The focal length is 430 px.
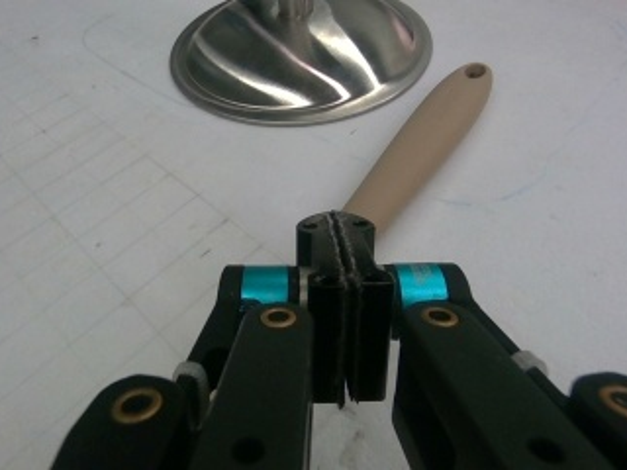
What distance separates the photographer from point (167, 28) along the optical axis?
262mm

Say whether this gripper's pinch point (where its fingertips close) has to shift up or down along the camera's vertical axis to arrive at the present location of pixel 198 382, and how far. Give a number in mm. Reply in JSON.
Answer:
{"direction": "down", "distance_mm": 17}

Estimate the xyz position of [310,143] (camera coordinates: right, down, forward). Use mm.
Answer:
(-2, -41, 191)

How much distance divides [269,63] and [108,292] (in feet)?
0.46

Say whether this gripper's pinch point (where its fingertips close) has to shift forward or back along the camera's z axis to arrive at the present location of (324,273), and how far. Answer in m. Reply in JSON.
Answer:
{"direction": "back", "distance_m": 0.035}

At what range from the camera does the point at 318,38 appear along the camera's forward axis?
223 millimetres

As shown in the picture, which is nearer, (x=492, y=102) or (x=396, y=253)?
(x=396, y=253)

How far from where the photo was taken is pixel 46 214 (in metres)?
0.17

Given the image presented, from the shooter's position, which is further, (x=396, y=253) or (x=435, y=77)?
(x=435, y=77)

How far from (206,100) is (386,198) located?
0.357ft

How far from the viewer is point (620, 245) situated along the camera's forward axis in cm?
15.3

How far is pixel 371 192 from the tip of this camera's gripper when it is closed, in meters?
0.06

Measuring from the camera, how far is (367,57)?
212 millimetres

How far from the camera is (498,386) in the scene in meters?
0.06

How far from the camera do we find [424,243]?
0.15 metres

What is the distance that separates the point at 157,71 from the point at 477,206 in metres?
0.18

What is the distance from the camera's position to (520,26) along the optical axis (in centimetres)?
24.4

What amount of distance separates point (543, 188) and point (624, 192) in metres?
0.03

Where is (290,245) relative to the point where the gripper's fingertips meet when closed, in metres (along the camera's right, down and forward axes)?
(-0.010, -0.002, 0.044)

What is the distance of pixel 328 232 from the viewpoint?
9.2 centimetres

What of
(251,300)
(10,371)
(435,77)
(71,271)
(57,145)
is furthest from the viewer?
(435,77)

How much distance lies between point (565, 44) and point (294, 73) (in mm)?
144

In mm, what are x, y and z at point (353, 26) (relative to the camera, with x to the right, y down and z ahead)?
(21, -111, 228)

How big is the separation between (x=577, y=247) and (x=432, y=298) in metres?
0.10

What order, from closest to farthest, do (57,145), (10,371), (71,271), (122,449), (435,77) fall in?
(122,449), (10,371), (71,271), (57,145), (435,77)

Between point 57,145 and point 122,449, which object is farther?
point 57,145

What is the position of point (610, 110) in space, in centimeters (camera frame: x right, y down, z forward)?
(13.2, -5.5, 19.6)
